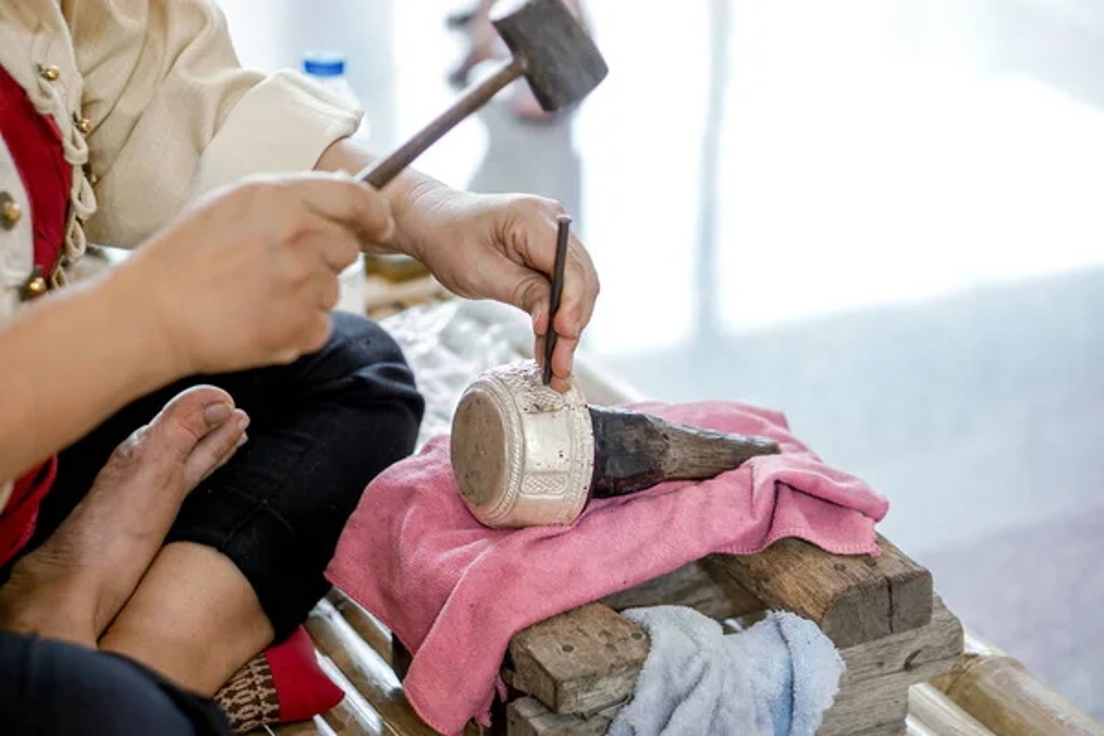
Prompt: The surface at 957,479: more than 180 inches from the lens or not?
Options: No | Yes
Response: No

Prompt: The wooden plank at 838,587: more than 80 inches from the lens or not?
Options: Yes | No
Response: No

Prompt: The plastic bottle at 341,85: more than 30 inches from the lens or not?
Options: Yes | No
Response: Yes

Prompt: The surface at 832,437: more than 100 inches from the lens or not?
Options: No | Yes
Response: No

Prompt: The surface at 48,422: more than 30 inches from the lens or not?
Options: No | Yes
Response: Yes

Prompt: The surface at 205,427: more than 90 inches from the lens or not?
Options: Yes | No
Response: No

